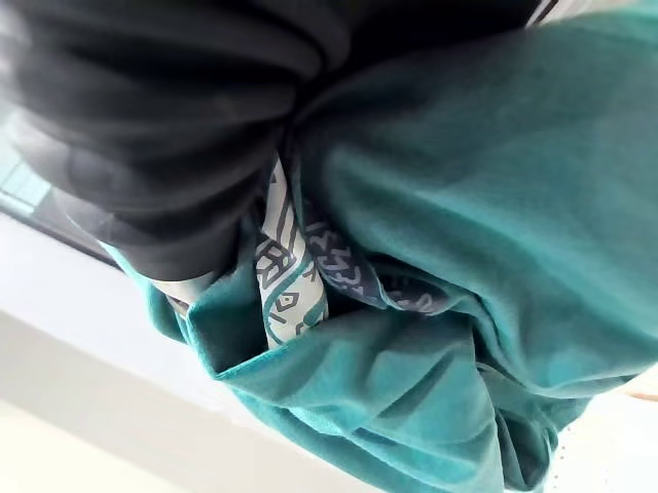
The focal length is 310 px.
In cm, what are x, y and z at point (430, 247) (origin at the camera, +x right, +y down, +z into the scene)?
(2.4, -0.3, 6.9)

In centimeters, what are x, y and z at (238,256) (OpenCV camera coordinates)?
(-1.8, -0.1, 6.9)

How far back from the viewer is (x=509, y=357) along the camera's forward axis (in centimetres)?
8.9

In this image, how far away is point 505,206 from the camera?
2.51 inches

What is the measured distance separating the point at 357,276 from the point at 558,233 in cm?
4.3

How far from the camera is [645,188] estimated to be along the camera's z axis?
2.32 inches

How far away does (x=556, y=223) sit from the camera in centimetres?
6.4

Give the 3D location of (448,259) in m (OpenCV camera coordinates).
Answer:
(0.029, 0.000, 0.070)

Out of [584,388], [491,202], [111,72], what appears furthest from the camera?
[584,388]

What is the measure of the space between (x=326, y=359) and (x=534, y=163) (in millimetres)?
62

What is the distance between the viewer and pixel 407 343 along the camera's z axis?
8.5 cm

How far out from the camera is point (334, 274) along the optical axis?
2.86 inches

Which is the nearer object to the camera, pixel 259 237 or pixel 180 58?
pixel 180 58

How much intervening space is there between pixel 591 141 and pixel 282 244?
0.062 metres

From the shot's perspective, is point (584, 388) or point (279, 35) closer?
point (279, 35)

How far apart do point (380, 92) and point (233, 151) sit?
0.032m

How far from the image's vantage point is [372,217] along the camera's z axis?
0.069 meters

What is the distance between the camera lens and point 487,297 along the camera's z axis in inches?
2.97

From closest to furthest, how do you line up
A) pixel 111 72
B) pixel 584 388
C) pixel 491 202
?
1. pixel 111 72
2. pixel 491 202
3. pixel 584 388

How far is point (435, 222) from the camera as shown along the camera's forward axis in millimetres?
68

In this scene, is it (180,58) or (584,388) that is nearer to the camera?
(180,58)

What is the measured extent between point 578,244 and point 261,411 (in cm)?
11.4
